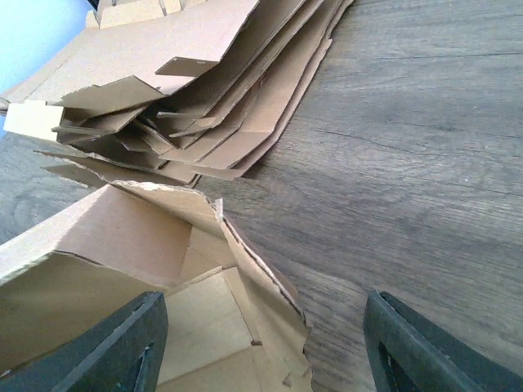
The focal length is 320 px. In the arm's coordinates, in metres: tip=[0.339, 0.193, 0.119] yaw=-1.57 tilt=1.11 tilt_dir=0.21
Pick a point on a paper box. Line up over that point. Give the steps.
Paper box: pixel (133, 238)
Going straight down, the gripper lands at: (337, 363)
Gap right in the picture ≈ -0.053 m
Gap up in the picture ≈ 0.032 m
Picture right, in the arm's axes = (cos(yaw), sin(yaw)) = (cos(-1.57), sin(-1.57)) = (0.001, -1.000)
Picture up, in the arm's axes = (-sin(yaw), cos(yaw)) = (1.000, 0.001)
Move = gap right · picture right + gap up · picture up = -0.053 · (0.001, -1.000) + 0.032 · (1.000, 0.001) = (0.032, 0.053) m
New position = tip + move = (0.339, 0.193) + (0.032, 0.053) = (0.371, 0.246) m
Distance to move = √(0.032² + 0.053²) = 0.062 m
Lined up already (within 0.02 m)? 0.062 ≥ 0.02, so no
